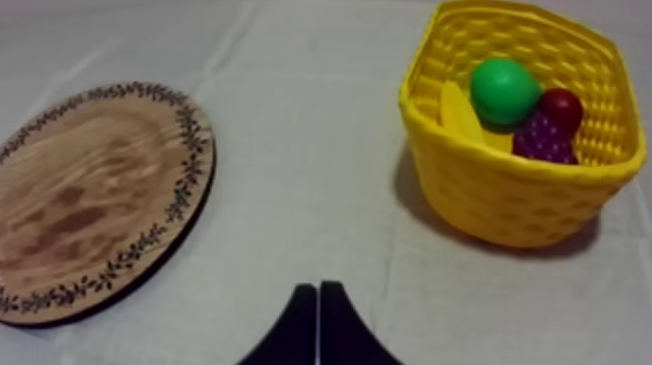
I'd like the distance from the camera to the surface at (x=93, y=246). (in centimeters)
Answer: 34.3 centimeters
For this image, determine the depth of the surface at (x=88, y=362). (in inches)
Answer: 11.0 inches
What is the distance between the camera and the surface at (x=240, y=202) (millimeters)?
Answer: 372 millimeters
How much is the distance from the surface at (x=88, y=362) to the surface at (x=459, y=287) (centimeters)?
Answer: 27.7 centimeters
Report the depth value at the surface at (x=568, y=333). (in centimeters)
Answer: 27.4 centimeters
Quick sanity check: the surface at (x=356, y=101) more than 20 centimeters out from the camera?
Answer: yes
